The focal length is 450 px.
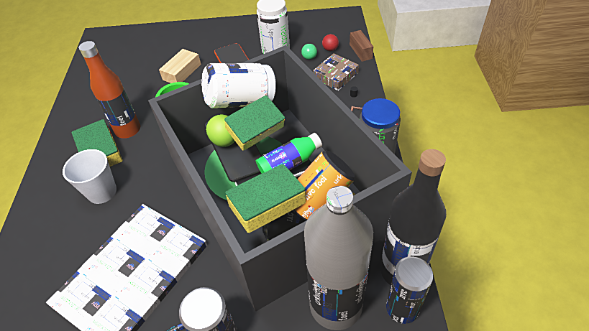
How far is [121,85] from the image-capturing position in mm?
953

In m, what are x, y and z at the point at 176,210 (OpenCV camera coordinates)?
(-0.233, 0.089, 0.896)

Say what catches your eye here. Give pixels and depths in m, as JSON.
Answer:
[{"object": "can", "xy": [208, 318], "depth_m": 0.630}, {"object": "box", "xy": [336, 71], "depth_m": 1.097}, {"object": "ball", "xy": [309, 52], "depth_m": 1.143}, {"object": "jar", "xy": [272, 23], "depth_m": 1.099}]

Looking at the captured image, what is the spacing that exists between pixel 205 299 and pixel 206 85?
1.290 ft

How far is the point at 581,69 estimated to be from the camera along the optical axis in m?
2.018

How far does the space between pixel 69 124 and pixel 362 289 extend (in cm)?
80.6

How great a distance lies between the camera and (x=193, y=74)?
1163mm

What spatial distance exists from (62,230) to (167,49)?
579 mm

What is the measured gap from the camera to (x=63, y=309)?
2.489 ft

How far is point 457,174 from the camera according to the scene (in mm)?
1984

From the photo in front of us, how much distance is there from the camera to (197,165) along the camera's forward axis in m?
0.964

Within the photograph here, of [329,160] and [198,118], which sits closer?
[329,160]

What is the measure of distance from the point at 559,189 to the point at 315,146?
1.507m

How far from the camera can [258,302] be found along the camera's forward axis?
2.427ft

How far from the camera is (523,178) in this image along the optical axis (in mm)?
1950

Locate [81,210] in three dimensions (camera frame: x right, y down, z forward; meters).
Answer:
(-0.428, 0.090, 0.911)

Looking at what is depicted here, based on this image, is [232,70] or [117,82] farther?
[117,82]

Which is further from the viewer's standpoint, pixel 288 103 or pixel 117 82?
pixel 288 103
